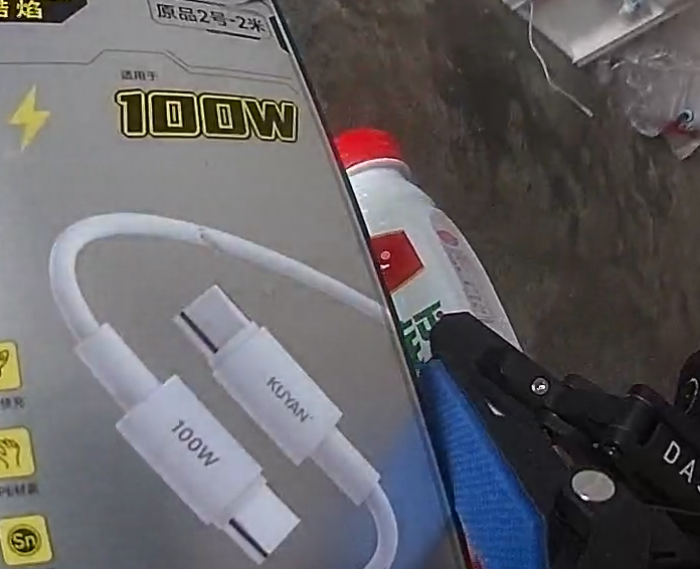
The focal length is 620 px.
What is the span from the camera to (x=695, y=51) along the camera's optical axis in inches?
48.39

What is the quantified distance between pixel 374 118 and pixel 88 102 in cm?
77.1

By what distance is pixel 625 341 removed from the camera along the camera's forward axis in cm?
116.2

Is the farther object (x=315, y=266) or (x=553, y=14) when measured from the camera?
(x=553, y=14)

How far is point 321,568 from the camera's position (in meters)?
0.093

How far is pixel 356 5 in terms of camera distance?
873 mm

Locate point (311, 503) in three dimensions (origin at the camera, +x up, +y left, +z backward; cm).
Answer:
(-3.6, 0.5, -9.6)

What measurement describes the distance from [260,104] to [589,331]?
107.4 centimetres

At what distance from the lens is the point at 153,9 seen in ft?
0.392

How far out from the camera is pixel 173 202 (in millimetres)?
104

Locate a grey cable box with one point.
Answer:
(170, 329)

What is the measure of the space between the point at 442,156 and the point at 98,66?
2.763 feet

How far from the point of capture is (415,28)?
3.086 ft

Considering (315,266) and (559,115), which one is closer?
(315,266)

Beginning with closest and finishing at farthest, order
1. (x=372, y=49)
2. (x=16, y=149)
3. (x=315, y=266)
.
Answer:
(x=16, y=149), (x=315, y=266), (x=372, y=49)

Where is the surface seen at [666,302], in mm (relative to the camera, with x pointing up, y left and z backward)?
(-62, -746, -1313)

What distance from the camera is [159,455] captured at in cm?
8.6
